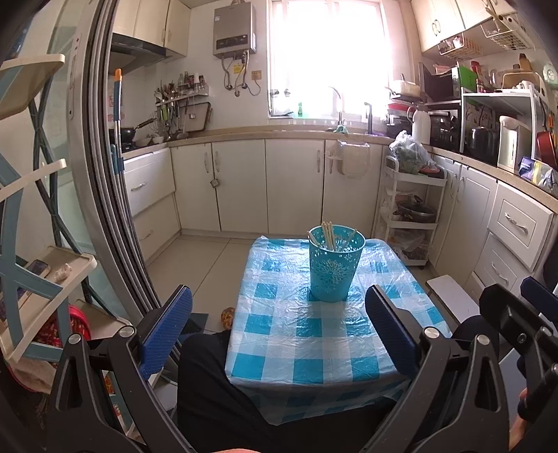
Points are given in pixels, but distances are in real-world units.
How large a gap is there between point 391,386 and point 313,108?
188.4cm

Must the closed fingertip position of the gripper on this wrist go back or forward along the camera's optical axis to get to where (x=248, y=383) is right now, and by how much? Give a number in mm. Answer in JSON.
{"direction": "forward", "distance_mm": 171}

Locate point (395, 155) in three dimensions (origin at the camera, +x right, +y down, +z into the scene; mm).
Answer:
(639, -381, 988)

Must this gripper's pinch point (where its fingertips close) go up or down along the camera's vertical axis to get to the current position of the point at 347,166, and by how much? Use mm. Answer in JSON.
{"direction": "up", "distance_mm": 373}

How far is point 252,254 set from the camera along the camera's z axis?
68.1 centimetres

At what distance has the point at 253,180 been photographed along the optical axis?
137.4 cm

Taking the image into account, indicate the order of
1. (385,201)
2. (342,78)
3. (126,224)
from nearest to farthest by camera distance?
1. (126,224)
2. (385,201)
3. (342,78)

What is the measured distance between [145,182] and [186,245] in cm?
59.8

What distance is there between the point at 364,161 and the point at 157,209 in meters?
1.353

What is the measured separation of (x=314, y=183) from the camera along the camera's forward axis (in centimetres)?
131.9

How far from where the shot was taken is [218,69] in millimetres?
1481

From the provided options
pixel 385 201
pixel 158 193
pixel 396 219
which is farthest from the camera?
pixel 158 193

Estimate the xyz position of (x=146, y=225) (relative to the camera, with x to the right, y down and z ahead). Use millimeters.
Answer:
(-853, -7, 1208)

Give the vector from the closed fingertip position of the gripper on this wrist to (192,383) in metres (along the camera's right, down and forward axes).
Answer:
(-0.148, 0.241, 0.149)

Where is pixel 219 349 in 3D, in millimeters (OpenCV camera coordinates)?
(-118, 249, 371)

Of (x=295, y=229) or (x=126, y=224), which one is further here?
(x=295, y=229)

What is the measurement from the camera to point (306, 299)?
20.06 inches

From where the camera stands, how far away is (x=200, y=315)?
94.2cm

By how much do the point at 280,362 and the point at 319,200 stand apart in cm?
113.7

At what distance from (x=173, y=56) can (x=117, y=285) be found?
2.055m

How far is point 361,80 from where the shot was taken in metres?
1.441

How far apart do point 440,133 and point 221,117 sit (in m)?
1.812

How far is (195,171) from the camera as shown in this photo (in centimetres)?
139.6

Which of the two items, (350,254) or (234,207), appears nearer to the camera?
(350,254)

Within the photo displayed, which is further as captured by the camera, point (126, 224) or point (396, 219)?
point (396, 219)

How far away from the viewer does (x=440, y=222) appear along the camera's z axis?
1018 mm

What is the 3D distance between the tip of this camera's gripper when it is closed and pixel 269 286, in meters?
0.442
